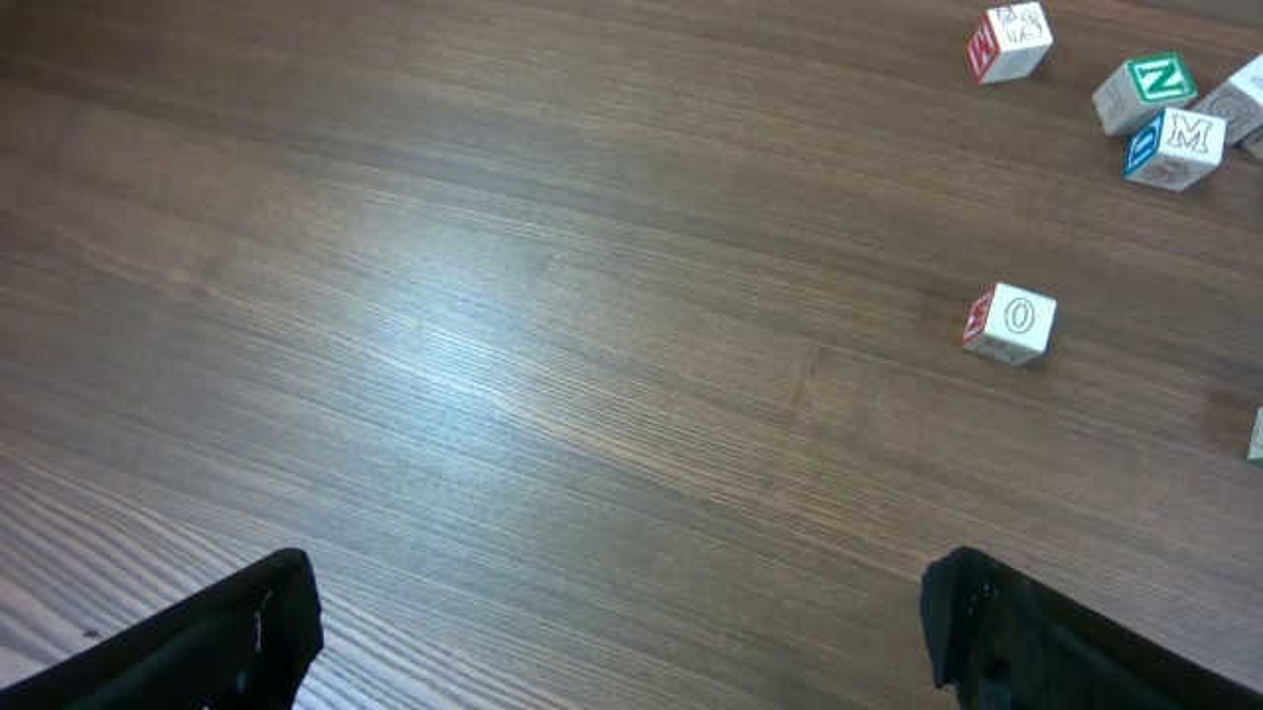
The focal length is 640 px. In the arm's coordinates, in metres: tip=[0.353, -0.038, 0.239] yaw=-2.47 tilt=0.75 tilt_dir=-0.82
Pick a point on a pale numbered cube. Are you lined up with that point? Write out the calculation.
Pale numbered cube: pixel (1177, 144)
Where the gripper would land if it went straight down: (664, 560)
Offset right in the picture ≈ 0.279 m
Offset up in the picture ≈ 0.215 m
Picture right, in the arm's axes = (cos(yaw), sin(yaw)) = (cos(-2.47), sin(-2.47)) = (-0.783, -0.622)
Picture up, in the arm's axes = (-sin(yaw), cos(yaw)) = (0.622, -0.783)
Move = offset right · picture right + offset up · picture up = 0.279 · (-0.783, -0.622) + 0.215 · (0.622, -0.783) = (-0.085, -0.342) m
Target = tip + move = (0.353, -0.038) + (-0.085, -0.342) = (0.268, -0.380) m
Length of the move = √((-0.085)² + (-0.342)²) = 0.352 m
Lined up (within 0.02 m)? 0.352 ≥ 0.02, so no
